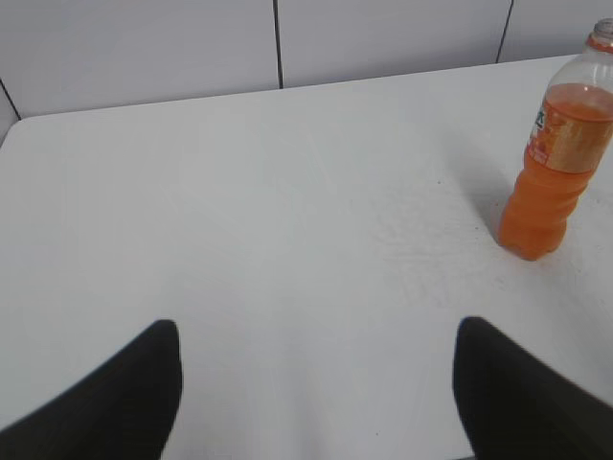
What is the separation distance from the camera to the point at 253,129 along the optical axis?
2.161 ft

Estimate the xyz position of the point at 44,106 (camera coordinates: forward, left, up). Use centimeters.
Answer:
(71.2, 39.2, 16.1)

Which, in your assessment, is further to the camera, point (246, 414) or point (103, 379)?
point (246, 414)

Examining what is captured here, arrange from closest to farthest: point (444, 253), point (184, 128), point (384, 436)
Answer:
point (384, 436)
point (444, 253)
point (184, 128)

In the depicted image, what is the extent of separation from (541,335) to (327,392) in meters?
0.192

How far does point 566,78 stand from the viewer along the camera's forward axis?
0.380 metres

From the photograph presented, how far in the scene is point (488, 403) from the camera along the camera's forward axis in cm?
9.9

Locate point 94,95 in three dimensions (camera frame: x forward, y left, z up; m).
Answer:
(0.716, 0.320, 0.179)

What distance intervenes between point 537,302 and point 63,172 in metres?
0.557

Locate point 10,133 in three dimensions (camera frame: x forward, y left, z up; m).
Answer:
(0.668, 0.416, 0.113)

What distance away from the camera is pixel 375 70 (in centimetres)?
79.0

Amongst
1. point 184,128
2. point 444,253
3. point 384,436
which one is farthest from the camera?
point 184,128

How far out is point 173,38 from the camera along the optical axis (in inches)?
27.12

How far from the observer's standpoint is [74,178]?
58.7 cm

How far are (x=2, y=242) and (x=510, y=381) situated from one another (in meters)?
0.553

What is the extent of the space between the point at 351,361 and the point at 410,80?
0.502m

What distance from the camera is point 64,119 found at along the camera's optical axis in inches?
27.41

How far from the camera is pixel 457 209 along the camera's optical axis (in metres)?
0.526

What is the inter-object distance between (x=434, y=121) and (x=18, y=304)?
21.25 inches

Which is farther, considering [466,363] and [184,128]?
[184,128]

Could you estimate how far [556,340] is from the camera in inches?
15.94

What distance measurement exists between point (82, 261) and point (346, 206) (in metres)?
0.284
